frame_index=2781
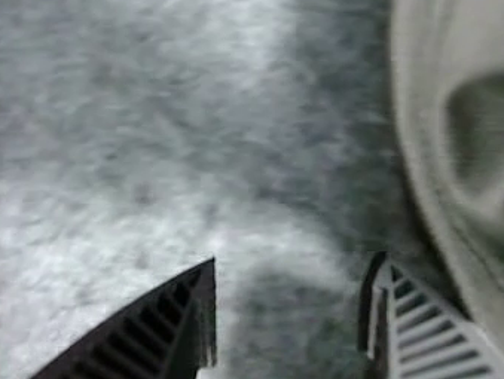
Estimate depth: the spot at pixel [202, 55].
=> About 13.2 centimeters.
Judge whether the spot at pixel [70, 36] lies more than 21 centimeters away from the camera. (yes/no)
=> no
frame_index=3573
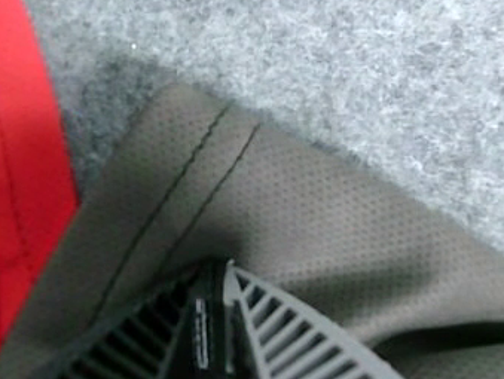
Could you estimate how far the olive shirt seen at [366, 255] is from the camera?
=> About 13.7 centimeters.
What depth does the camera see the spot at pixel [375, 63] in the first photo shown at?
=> About 13.5 centimeters from the camera.
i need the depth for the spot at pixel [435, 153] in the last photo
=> It's 15.7 centimeters away.
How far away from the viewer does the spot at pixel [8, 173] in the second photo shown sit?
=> About 13.4 centimeters from the camera.
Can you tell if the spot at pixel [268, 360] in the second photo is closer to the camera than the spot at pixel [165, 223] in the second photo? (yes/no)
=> yes
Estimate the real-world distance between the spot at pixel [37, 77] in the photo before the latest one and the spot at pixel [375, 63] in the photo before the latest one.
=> roughly 6.7 centimeters
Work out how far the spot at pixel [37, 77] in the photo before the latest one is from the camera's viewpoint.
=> It's roughly 13.2 centimeters from the lens.
